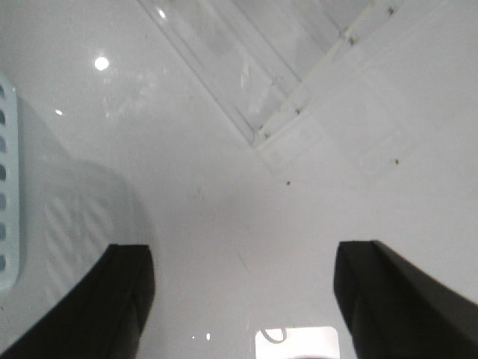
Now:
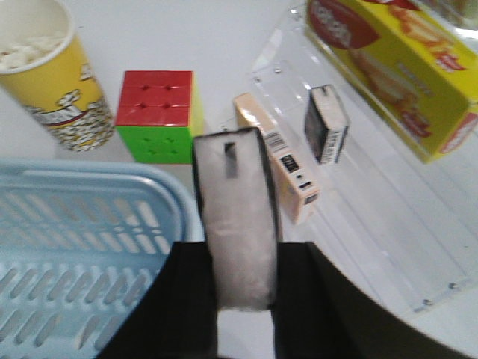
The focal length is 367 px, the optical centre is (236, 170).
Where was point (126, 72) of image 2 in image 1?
out of view
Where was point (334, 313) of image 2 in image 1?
on the gripper
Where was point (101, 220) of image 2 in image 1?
out of view
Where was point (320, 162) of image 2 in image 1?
out of view
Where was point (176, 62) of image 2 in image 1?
out of view
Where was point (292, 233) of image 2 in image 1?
[175, 17]
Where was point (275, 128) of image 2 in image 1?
out of view
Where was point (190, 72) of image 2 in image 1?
out of view
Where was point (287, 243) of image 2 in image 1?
on the gripper
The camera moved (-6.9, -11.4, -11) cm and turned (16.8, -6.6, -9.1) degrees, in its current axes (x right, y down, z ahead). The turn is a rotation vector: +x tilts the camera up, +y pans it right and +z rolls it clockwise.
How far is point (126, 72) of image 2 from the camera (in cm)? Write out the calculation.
Same point in image 1: out of view, so can't triangulate
Depth by eye ≈ 46.5 cm
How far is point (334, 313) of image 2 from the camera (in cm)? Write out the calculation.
Same point in image 1: it moves with the camera, so can't triangulate
Depth by eye ≈ 7.9 cm
